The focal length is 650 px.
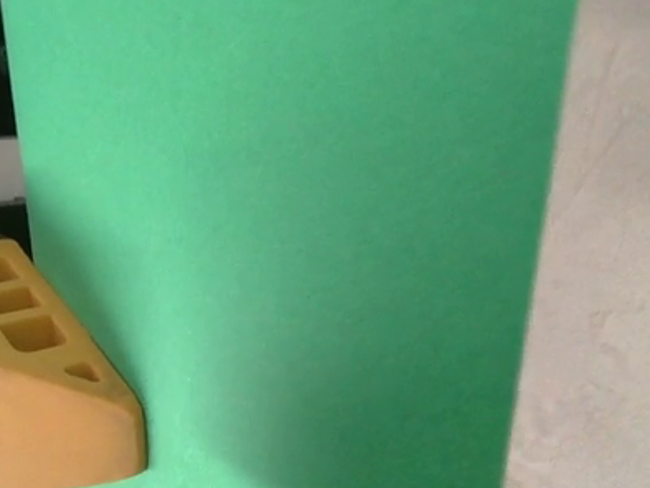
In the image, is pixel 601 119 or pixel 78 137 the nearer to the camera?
pixel 78 137

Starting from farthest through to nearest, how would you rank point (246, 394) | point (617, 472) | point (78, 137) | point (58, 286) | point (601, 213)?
1. point (601, 213)
2. point (617, 472)
3. point (58, 286)
4. point (78, 137)
5. point (246, 394)

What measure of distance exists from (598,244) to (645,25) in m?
0.090

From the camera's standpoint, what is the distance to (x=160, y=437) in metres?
0.107

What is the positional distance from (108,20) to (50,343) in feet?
0.209

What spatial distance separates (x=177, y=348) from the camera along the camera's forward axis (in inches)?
3.82

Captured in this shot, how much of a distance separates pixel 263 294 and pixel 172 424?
37mm

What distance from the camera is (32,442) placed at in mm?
110

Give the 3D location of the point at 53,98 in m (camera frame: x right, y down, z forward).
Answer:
(-0.048, -0.026, 0.113)

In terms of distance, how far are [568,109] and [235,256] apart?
27.4 cm

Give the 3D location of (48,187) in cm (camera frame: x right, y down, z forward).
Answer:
(-5.4, -1.1, 12.2)

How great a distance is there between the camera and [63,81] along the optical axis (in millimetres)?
109

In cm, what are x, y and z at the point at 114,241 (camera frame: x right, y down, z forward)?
(-3.6, 0.0, 10.7)

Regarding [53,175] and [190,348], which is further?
[53,175]

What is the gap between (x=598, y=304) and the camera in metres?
0.291

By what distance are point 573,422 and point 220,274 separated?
0.826 feet

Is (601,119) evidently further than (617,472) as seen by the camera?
Yes

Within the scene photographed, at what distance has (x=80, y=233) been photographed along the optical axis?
0.380 ft

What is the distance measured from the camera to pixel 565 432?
0.297m

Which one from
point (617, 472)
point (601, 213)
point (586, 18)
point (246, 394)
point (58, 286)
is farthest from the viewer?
point (586, 18)

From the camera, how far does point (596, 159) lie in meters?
0.302

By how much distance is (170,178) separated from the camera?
9.1 cm
